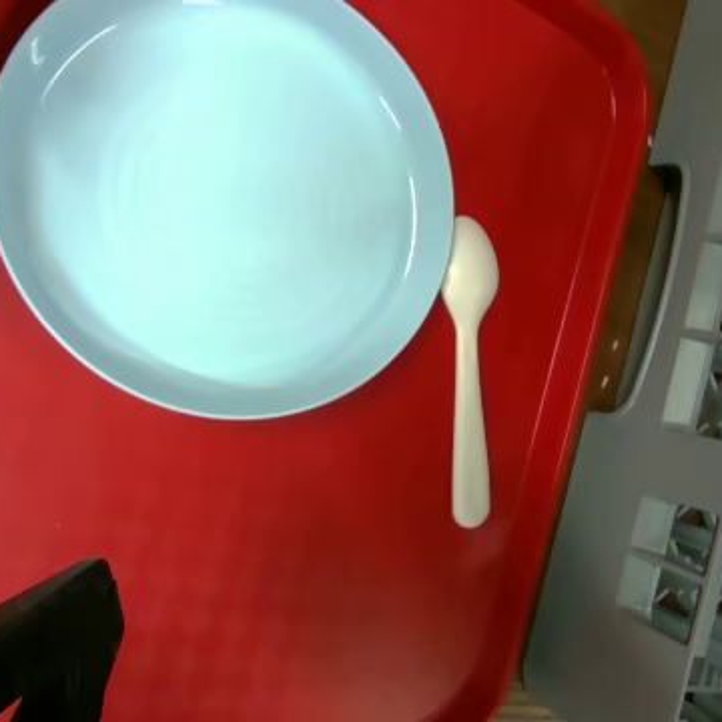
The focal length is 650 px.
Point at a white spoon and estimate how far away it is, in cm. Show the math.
Location: (472, 263)
Edge pixels: (461, 526), (472, 219)
Size in pixels = √((472 - 461)² + (526 - 219)²) = 307 px
Real size ≈ 15.7 cm
Depth = focal length · real size / size in pixels = 650 · 15.7 / 307 = 33.2 cm
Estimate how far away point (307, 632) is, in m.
0.308
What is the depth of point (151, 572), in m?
0.275
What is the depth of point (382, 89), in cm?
29.7
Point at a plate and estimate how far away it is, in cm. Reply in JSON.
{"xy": [219, 177], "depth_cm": 27.6}
